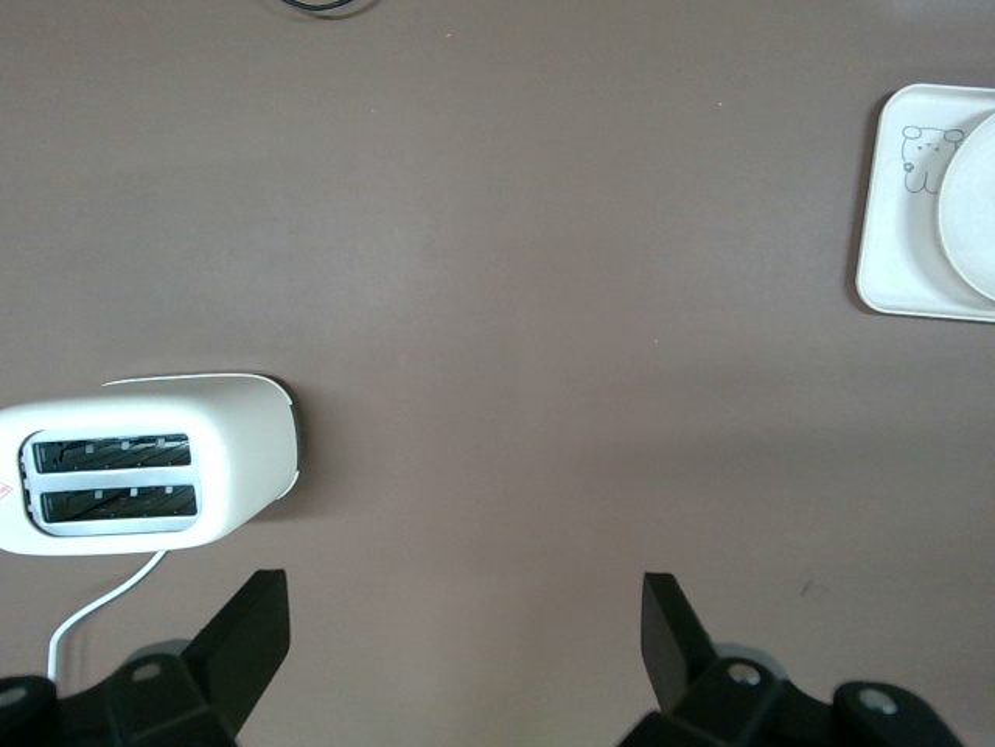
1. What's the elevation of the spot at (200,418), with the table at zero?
15.4 cm
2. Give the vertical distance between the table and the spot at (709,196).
0.0 cm
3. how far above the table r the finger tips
46.9 cm
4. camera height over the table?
62.6 cm
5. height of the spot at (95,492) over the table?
13.0 cm
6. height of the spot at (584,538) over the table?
0.0 cm
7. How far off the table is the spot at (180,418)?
15.6 cm
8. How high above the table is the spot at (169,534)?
15.0 cm
